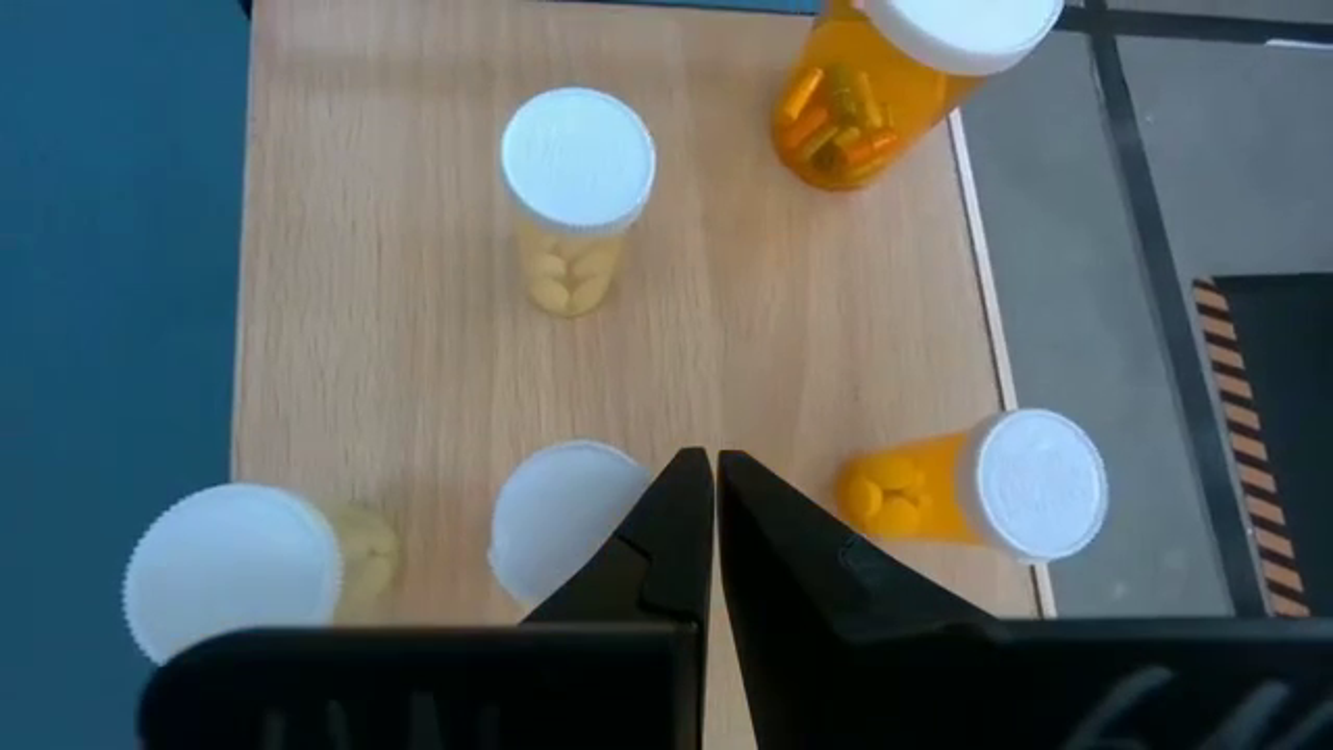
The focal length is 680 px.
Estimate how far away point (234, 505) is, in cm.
9.6
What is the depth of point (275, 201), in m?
0.169
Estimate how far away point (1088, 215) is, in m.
1.461
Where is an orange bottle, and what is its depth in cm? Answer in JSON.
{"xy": [900, 55], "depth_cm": 14.1}
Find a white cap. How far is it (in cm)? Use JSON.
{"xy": [575, 144], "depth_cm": 11.8}
